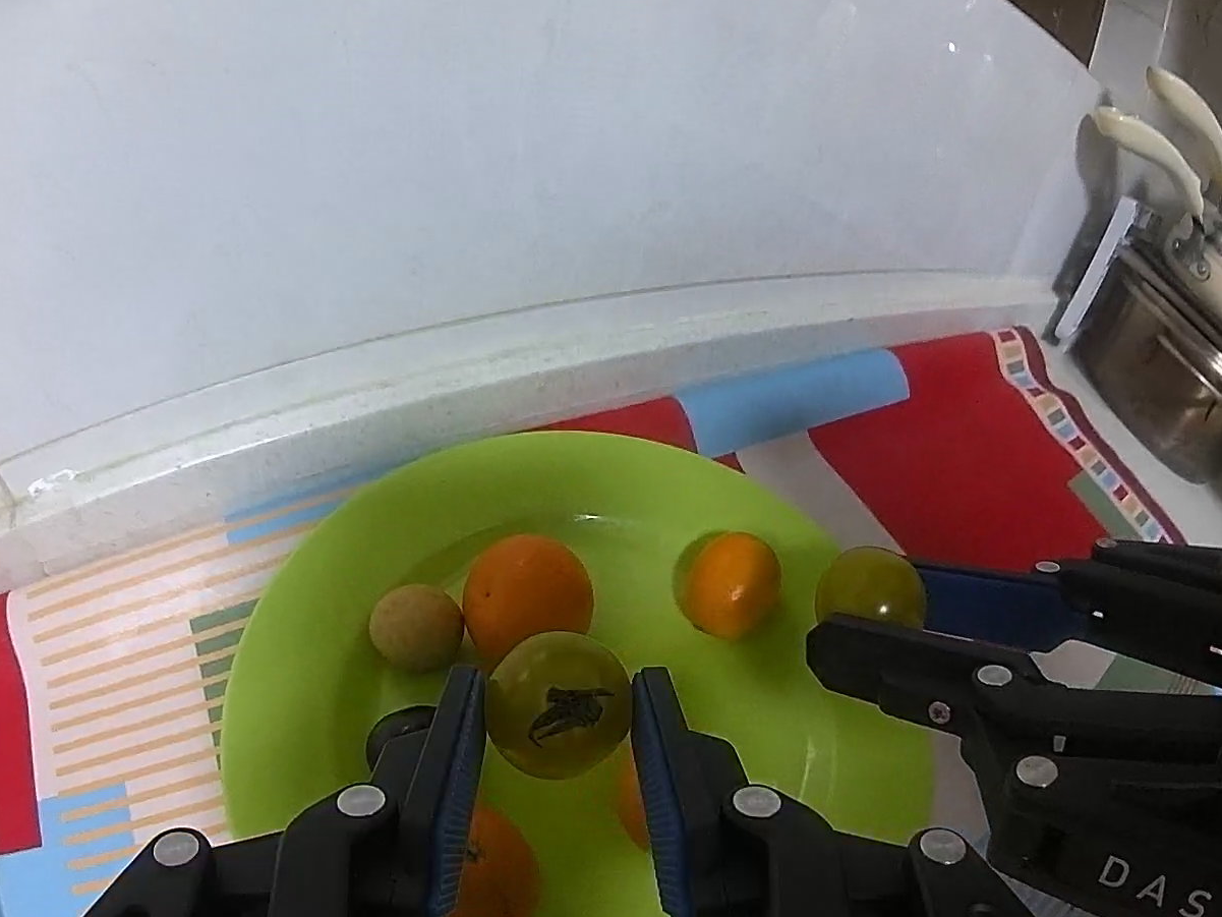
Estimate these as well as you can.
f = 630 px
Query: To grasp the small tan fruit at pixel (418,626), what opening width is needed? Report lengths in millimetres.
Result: I'd estimate 28 mm.
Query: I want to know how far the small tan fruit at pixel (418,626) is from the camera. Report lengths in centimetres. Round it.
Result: The small tan fruit at pixel (418,626) sits about 18 cm away.
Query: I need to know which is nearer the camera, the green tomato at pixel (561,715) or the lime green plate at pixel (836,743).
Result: It's the green tomato.
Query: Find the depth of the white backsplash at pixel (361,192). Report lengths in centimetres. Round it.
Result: I'd estimate 16 cm.
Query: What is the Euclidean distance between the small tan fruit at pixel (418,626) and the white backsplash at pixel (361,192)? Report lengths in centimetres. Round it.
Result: That's roughly 13 cm.
